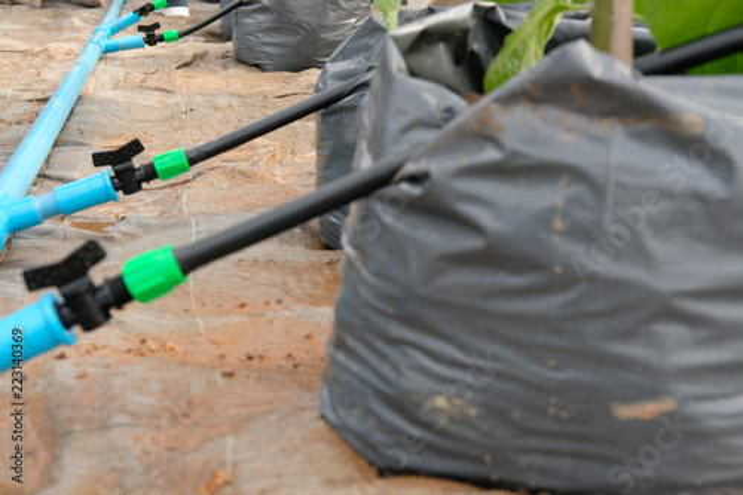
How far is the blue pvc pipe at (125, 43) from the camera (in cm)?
170.5
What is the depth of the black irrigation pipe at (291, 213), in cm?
57.3
